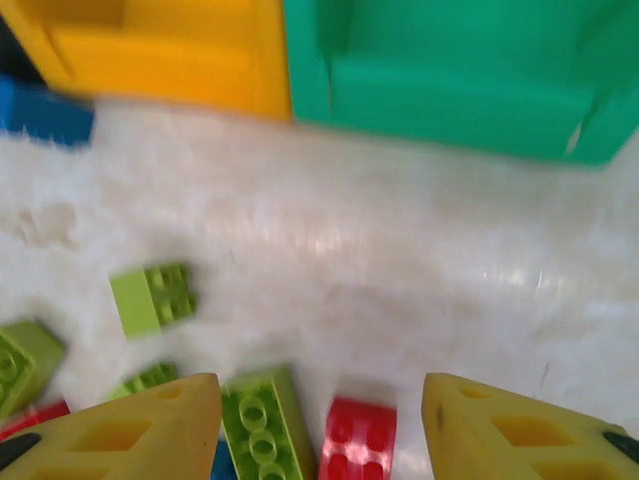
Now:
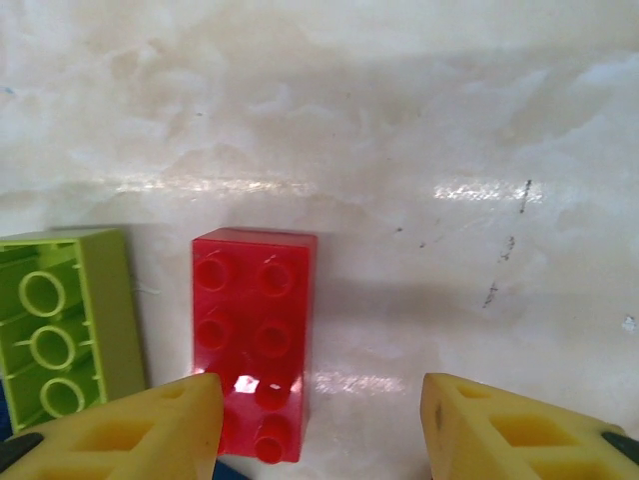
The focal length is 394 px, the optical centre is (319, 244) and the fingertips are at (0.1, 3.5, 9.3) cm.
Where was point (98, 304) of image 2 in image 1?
[289, 424]
